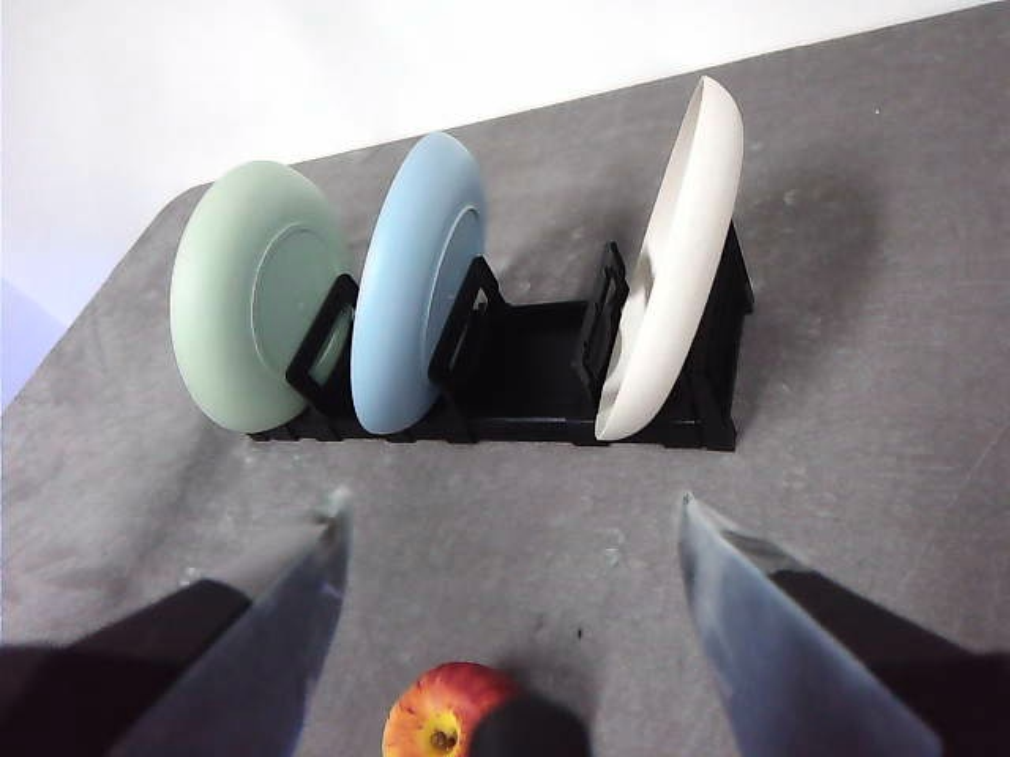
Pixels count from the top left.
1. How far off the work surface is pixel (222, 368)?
roughly 11.5 centimeters
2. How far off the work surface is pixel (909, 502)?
roughly 0.0 centimeters
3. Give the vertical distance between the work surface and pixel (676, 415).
roughly 2.4 centimeters
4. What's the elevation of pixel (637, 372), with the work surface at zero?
roughly 12.1 centimeters
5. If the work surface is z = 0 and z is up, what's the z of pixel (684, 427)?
roughly 1.9 centimeters
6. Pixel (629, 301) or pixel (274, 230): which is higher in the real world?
pixel (274, 230)
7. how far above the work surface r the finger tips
roughly 25.9 centimeters
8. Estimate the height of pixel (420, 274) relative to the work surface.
roughly 15.0 centimeters
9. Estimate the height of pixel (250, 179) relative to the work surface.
roughly 17.9 centimeters
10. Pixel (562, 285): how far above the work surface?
roughly 0.0 centimeters
